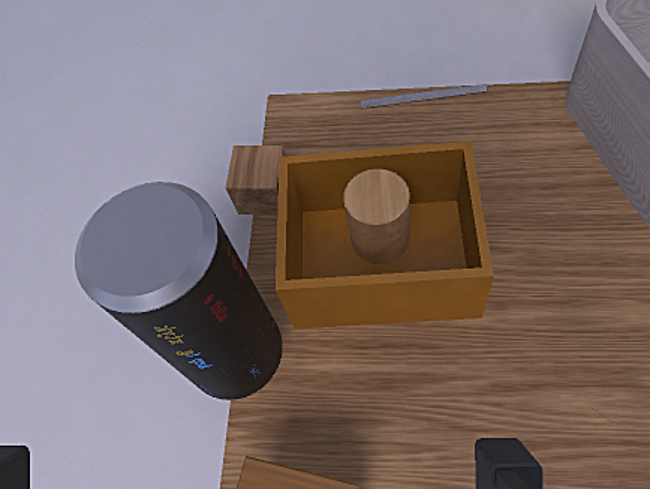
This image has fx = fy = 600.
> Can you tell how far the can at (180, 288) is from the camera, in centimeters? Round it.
21 cm
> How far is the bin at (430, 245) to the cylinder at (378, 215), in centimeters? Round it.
6 cm
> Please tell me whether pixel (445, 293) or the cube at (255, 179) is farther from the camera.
the cube at (255, 179)
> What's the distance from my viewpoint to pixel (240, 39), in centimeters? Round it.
45 cm
